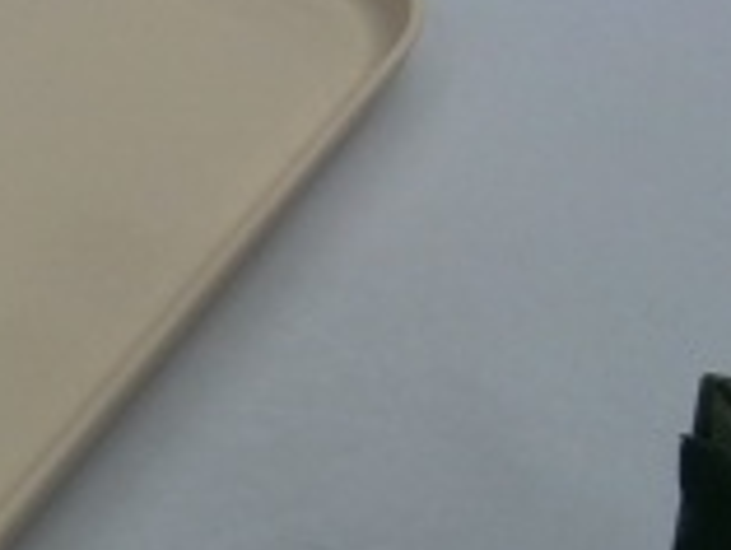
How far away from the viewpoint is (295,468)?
6.77 inches

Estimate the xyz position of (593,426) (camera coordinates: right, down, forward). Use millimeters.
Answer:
(40, 28, 189)

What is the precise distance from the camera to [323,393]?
183mm

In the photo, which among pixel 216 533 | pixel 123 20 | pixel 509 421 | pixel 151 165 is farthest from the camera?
pixel 123 20

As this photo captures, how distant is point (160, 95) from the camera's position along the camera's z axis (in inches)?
8.72

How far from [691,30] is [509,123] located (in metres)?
0.063

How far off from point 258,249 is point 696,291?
88 millimetres

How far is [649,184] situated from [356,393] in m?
0.088

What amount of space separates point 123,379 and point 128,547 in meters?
0.029

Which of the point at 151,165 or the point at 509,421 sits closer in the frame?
the point at 509,421

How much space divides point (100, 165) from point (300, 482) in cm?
8.1

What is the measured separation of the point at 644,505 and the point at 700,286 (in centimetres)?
5.4

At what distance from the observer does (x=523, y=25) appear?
0.851ft

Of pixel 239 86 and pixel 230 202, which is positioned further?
pixel 239 86

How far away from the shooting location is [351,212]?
0.694 feet

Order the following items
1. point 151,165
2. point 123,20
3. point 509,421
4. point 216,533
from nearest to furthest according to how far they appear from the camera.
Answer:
point 216,533 → point 509,421 → point 151,165 → point 123,20

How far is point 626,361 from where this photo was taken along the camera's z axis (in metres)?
0.200

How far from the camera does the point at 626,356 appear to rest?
20.0 cm

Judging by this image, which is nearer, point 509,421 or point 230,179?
point 509,421

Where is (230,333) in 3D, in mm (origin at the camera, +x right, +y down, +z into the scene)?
(-25, 11, 187)

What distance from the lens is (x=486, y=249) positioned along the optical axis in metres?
0.211

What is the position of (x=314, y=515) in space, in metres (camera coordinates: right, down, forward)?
(-0.009, 0.040, 0.167)

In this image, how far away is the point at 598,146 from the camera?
23.6 cm
